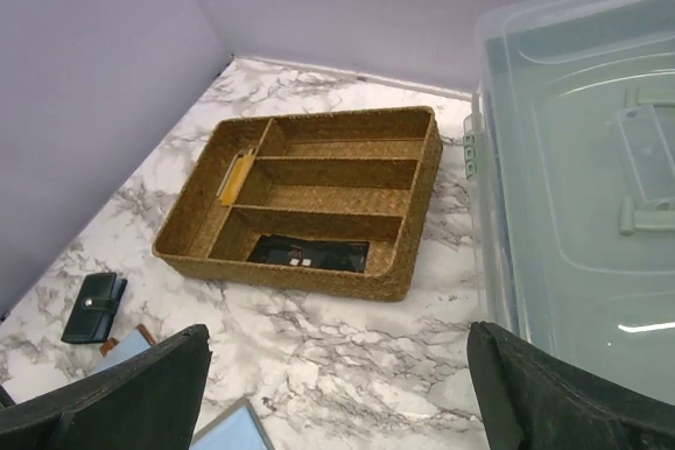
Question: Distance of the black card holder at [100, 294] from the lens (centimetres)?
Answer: 66.7 centimetres from the camera.

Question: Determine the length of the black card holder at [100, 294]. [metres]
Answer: That's around 0.108 metres.

